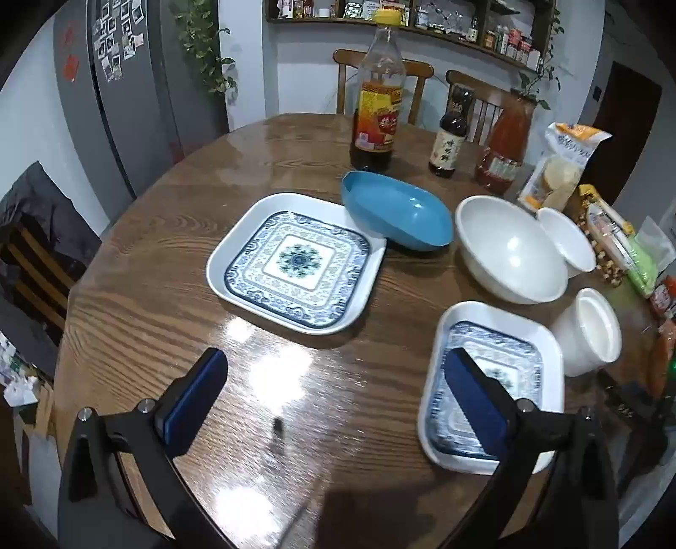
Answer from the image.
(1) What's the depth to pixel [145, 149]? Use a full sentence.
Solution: In this image, the depth of pixel [145, 149] is roughly 81.6 cm.
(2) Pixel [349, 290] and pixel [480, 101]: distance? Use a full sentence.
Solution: Between pixel [349, 290] and pixel [480, 101], the distance is 120.0 cm.
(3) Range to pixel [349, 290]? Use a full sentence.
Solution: From the viewpoint of this photo, pixel [349, 290] is 23.0 cm away.
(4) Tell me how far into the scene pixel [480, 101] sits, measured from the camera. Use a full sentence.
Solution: From the viewpoint of this photo, pixel [480, 101] is 85.2 cm away.
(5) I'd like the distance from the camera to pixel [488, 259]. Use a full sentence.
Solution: Pixel [488, 259] appears at a camera distance of 26.1 cm.
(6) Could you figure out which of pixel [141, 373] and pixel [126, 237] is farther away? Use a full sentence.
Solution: For pixel [141, 373] versus pixel [126, 237], the deeper object is pixel [126, 237].
